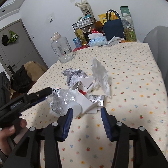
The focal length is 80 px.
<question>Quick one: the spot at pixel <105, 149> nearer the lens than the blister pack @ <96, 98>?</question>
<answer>Yes</answer>
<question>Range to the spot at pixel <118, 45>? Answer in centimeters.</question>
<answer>42.9 centimeters</answer>
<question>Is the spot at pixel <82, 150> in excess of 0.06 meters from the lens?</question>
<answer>Yes</answer>
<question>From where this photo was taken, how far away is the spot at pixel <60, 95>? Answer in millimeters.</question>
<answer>182 millimeters</answer>
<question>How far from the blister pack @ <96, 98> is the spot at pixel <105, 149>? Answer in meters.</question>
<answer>0.111 meters</answer>
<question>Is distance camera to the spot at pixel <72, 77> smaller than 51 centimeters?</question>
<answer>Yes</answer>
